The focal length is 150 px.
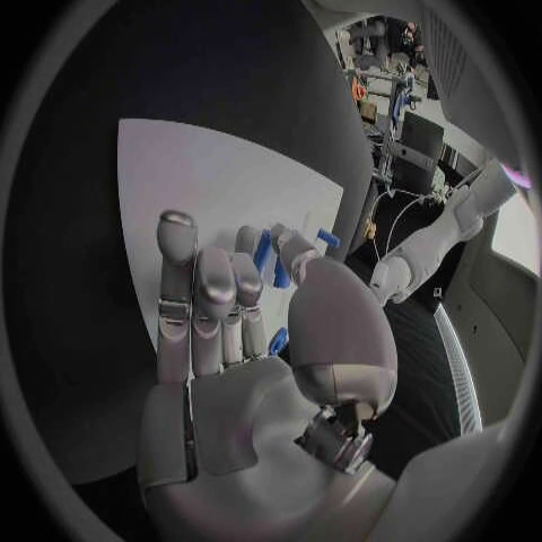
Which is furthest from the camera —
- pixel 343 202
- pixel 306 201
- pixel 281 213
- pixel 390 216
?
pixel 390 216

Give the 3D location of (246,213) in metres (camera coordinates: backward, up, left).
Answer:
(-0.147, 0.045, 0.019)

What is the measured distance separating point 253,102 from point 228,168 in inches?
2.12

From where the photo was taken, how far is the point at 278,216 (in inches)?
7.18

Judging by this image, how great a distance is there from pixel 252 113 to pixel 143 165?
0.305 ft

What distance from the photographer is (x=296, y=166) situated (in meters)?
0.17

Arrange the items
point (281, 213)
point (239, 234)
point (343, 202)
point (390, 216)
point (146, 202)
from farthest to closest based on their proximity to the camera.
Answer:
point (390, 216), point (343, 202), point (281, 213), point (239, 234), point (146, 202)

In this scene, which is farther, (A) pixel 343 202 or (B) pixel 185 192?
(A) pixel 343 202

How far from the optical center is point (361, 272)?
90.79 inches

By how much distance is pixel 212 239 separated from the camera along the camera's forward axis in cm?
13.1

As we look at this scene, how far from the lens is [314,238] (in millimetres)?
283

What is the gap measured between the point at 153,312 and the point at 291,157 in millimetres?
196

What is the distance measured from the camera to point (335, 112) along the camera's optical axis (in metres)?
0.18

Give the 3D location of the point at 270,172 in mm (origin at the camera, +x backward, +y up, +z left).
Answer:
(-146, 82, -4)

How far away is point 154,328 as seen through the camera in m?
0.12

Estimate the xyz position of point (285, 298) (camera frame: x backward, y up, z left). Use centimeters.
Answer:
(-30.1, -4.5, -3.7)

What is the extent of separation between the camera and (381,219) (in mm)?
2371

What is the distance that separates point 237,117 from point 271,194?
7.5 centimetres

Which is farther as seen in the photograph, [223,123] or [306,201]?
[306,201]

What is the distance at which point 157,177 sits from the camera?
7.8 cm

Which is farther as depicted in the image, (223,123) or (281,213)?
(281,213)

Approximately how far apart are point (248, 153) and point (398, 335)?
2.04 metres

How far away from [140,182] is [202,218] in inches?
2.12
